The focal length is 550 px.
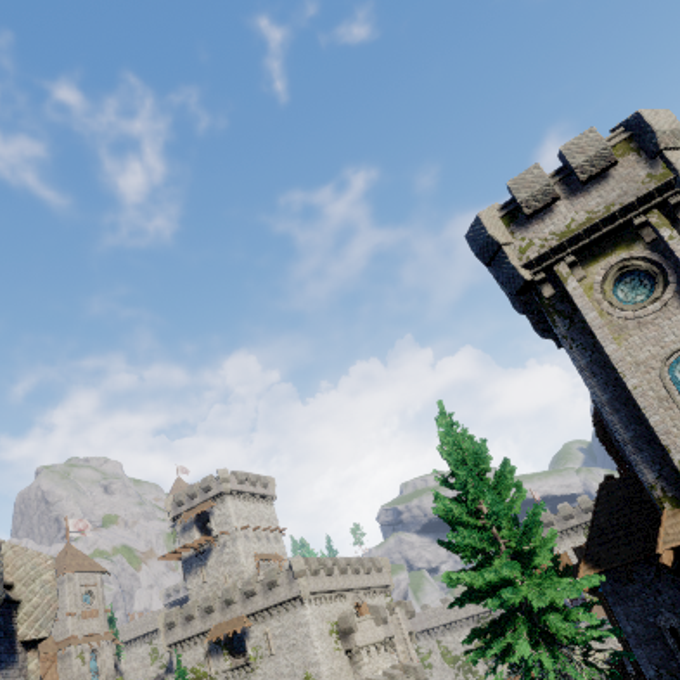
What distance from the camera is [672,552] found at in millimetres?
17944

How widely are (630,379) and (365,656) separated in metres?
45.1

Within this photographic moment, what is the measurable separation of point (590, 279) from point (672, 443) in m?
6.77

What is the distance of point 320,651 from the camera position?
50.1m

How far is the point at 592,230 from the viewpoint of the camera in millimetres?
22603

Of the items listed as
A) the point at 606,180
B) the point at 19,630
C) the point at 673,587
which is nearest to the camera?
the point at 19,630

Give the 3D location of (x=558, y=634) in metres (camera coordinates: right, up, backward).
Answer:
(7.44, -10.28, -18.94)

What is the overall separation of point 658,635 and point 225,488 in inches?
2169

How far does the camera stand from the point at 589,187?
76.1ft

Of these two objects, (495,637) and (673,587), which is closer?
(495,637)

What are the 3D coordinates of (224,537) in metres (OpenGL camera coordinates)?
(-14.80, -25.08, -66.03)

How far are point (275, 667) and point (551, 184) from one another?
1961 inches

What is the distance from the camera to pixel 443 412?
22821mm

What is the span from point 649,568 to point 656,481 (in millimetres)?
4062

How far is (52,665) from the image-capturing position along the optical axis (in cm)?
6092

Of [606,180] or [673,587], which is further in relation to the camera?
[606,180]

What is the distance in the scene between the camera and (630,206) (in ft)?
72.8

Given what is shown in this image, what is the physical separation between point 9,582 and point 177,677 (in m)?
51.4

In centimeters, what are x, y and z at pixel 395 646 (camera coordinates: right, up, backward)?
(553, -3190, -5477)

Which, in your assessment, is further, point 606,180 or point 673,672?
point 606,180

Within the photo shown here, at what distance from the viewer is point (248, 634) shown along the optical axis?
5401 centimetres

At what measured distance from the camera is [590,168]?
2302cm

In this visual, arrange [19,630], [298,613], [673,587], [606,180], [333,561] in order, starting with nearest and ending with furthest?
[19,630] < [673,587] < [606,180] < [298,613] < [333,561]
